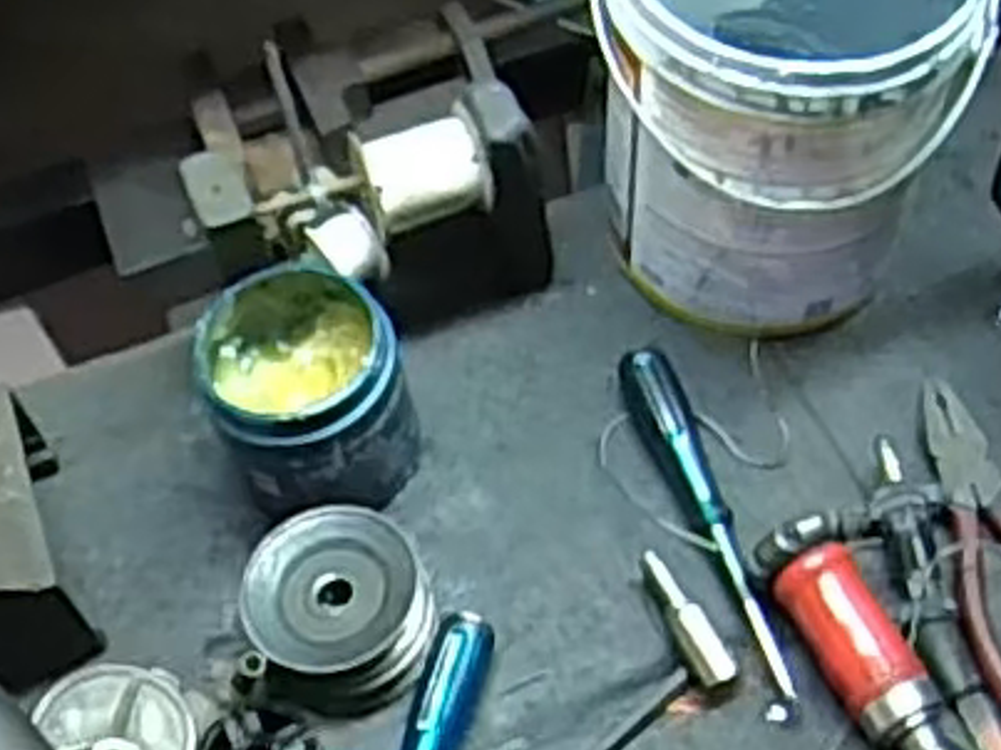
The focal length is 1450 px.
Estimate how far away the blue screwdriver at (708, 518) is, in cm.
69.9
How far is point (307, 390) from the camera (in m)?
0.664
